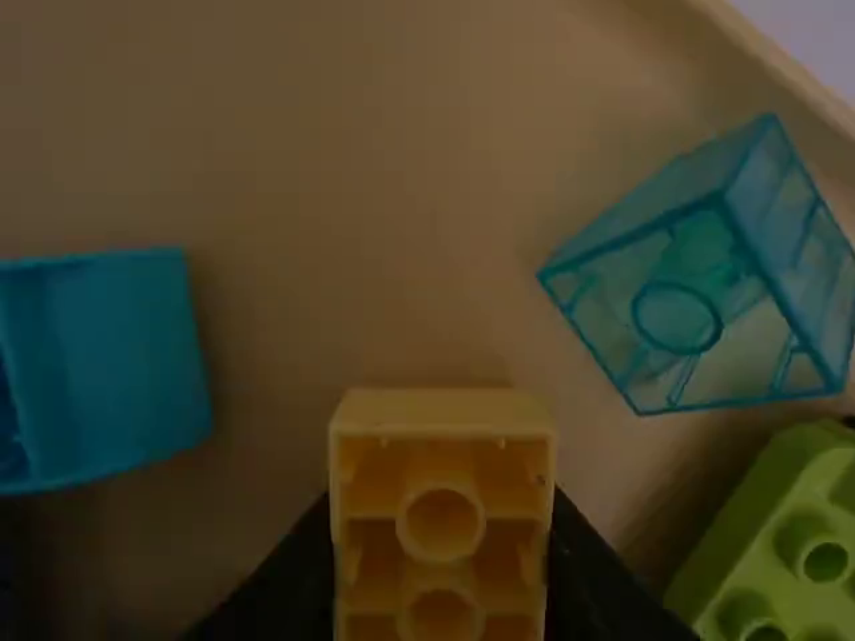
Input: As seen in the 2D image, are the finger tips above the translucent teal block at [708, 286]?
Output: No.
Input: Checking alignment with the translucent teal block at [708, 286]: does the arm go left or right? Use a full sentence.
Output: To bring the tool in line with the translucent teal block at [708, 286], nudge it right.
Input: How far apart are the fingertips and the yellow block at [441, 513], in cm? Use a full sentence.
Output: The gap between the jaw tips and the yellow block at [441, 513] is about 2.0 centimeters.
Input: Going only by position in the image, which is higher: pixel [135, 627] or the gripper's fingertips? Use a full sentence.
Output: In the image, the gripper's fingertips appear higher than pixel [135, 627].
